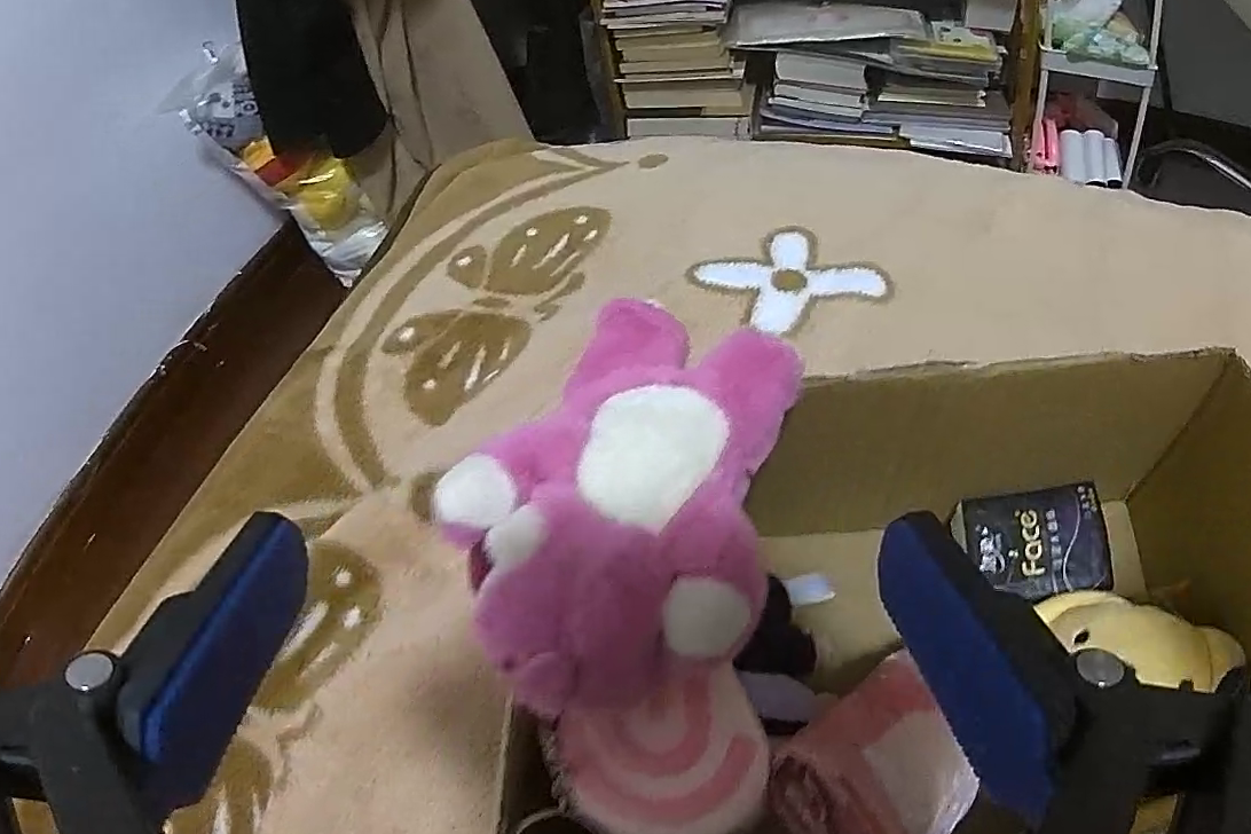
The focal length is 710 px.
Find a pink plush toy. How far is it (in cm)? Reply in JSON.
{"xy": [600, 519], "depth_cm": 14.7}
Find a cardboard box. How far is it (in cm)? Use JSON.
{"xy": [1173, 437], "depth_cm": 20.6}
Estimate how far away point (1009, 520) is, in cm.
23.3
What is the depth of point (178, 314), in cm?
105.1
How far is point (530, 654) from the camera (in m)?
0.133
